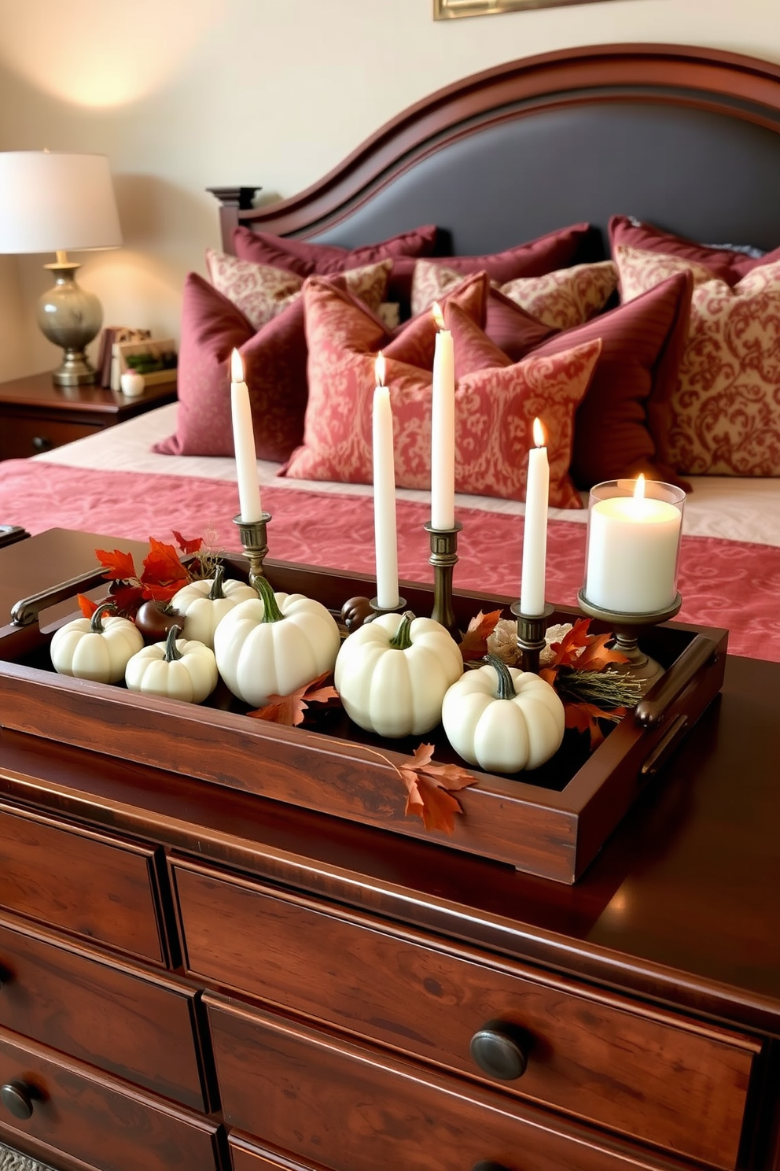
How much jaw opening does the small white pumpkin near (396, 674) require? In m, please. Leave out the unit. 0.102
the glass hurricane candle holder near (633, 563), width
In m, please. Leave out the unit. 0.074
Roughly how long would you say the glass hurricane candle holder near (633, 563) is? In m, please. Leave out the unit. 0.170
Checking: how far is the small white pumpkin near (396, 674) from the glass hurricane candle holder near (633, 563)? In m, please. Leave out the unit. 0.209
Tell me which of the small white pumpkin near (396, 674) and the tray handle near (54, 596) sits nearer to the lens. small white pumpkin
